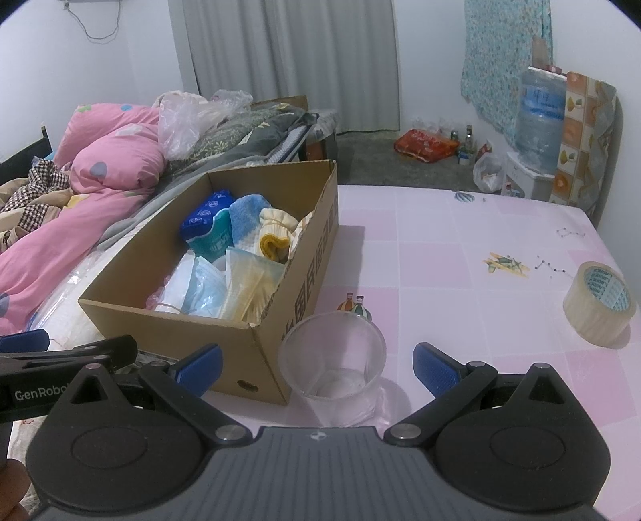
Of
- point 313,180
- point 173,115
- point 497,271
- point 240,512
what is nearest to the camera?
point 240,512

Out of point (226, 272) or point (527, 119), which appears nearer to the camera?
point (226, 272)

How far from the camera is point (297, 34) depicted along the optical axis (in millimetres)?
2107

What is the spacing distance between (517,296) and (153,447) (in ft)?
1.254

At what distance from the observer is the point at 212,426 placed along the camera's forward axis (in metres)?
0.058

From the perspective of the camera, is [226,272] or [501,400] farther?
[226,272]

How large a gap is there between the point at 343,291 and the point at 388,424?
17.1cm

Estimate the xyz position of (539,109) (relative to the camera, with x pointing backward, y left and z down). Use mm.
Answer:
(-729, -790, -589)

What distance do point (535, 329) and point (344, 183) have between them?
157.5 cm

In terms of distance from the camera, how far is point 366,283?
362mm

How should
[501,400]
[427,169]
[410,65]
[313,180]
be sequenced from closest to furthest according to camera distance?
[501,400], [313,180], [427,169], [410,65]

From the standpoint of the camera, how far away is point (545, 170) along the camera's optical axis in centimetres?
82.4

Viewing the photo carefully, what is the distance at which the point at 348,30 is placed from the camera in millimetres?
2007

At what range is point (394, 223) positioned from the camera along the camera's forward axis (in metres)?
0.461

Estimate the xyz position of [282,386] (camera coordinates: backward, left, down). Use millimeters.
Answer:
(-235, 31, 94)

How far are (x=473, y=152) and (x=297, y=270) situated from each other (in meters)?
2.199

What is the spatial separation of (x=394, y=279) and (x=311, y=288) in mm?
114

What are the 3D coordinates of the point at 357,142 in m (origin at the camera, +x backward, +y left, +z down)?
(-2.375, -0.323, -1.116)

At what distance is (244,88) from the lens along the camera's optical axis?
2.530 meters

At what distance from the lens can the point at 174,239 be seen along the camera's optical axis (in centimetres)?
37.9

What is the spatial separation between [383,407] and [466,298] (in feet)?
0.550

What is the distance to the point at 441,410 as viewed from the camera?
0.210 ft

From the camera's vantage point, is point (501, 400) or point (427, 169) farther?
point (427, 169)
